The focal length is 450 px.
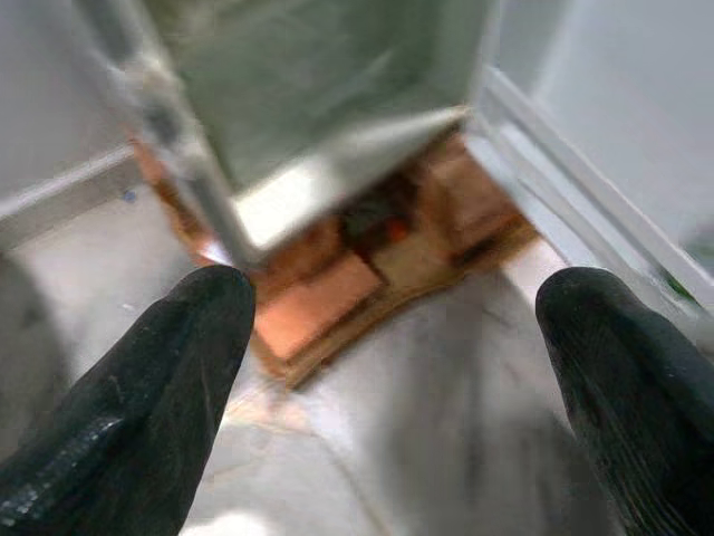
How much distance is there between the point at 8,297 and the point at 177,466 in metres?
0.974

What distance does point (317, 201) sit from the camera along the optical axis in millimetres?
571

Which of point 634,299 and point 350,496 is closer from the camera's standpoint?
point 634,299

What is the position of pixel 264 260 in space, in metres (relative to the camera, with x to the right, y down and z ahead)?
(-0.119, -0.005, 0.580)

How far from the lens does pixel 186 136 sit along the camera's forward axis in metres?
0.328

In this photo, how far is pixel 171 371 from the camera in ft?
0.210

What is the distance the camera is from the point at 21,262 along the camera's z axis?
2.755 ft

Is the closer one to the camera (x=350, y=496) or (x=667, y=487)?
(x=667, y=487)

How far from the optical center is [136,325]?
0.072m

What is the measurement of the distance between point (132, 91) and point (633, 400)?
0.317m

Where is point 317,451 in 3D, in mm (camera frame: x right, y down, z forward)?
(-62, 292, 697)

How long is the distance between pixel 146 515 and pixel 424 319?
2.536ft

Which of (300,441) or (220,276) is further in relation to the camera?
(300,441)

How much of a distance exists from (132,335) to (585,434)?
0.267ft

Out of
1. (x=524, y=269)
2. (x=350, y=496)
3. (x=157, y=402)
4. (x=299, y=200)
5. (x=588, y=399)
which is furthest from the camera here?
(x=524, y=269)

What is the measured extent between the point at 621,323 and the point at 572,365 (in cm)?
1.6

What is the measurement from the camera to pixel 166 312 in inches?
2.92

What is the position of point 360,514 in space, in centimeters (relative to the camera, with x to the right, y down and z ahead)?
(0.6, 37.2, 66.4)

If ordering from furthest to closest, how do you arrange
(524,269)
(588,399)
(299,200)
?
(524,269) > (299,200) > (588,399)

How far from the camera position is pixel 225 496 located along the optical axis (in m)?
0.668

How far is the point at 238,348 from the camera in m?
0.095

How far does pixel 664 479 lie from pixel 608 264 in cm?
46.2

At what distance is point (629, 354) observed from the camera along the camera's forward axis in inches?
2.71
